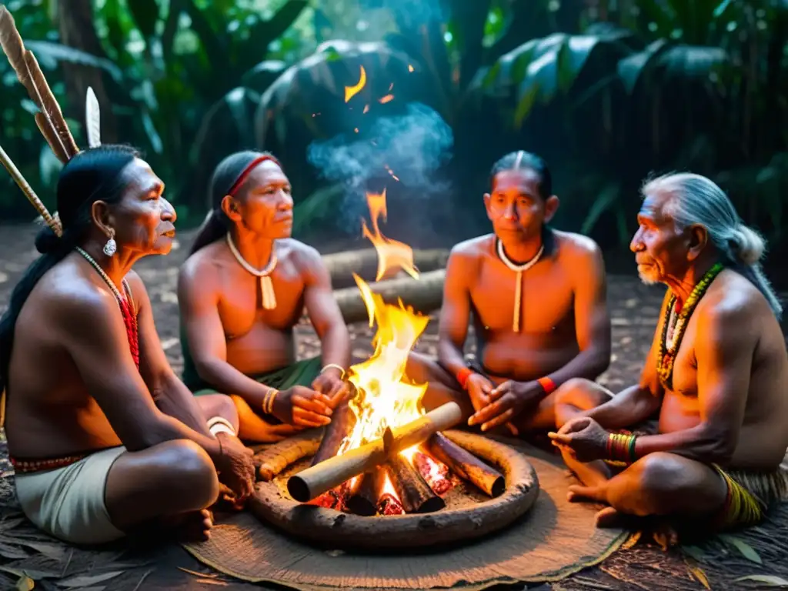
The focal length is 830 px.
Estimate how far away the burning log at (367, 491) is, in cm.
325.0
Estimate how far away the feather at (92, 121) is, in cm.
332.8
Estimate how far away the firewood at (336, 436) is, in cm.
366.6
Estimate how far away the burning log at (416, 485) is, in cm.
321.1
